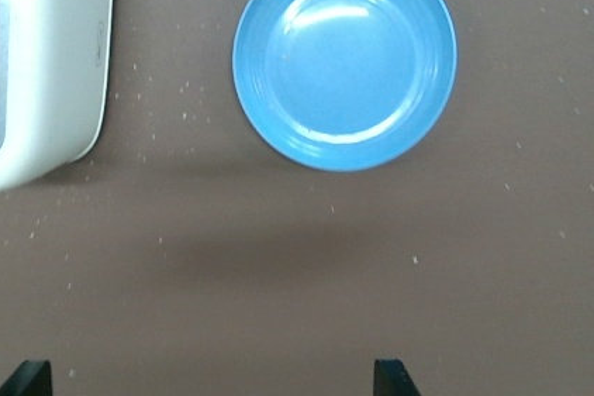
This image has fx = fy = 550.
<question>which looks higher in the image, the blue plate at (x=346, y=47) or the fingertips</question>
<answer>The blue plate at (x=346, y=47)</answer>
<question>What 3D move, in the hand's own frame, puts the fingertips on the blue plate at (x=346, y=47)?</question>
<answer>9.9 cm to the right / 14.0 cm up / 34.9 cm forward</answer>
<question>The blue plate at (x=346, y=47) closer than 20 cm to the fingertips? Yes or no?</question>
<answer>No</answer>
